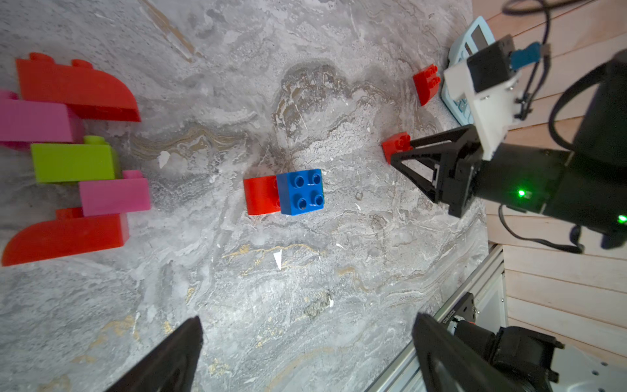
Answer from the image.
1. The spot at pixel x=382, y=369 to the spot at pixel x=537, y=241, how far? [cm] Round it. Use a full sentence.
A straight line from the spot at pixel x=382, y=369 to the spot at pixel x=537, y=241 would be 51 centimeters long.
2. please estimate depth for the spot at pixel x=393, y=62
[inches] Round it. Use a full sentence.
From where the picture was taken, the spot at pixel x=393, y=62 is about 13 inches away.
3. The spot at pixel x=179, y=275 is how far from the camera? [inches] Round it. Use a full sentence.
The camera sees the spot at pixel x=179, y=275 at a depth of 7 inches.
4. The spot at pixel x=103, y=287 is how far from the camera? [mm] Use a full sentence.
The distance from the camera to the spot at pixel x=103, y=287 is 153 millimeters.
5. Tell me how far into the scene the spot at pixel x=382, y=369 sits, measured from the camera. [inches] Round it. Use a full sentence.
The spot at pixel x=382, y=369 sits 13 inches from the camera.
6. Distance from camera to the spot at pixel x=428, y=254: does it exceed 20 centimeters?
Yes.
